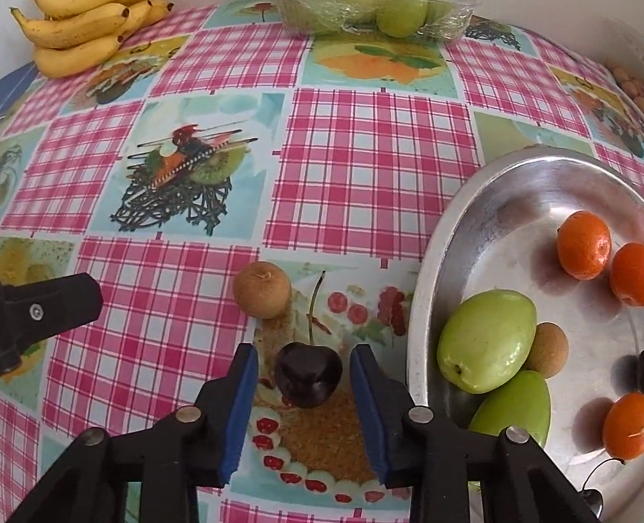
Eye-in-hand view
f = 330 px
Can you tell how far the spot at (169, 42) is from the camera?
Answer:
26.6 cm
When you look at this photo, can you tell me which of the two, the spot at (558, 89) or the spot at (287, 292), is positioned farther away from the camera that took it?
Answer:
the spot at (558, 89)
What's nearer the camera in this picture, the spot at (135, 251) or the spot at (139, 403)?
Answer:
the spot at (139, 403)
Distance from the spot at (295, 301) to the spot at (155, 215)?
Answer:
10.0 cm
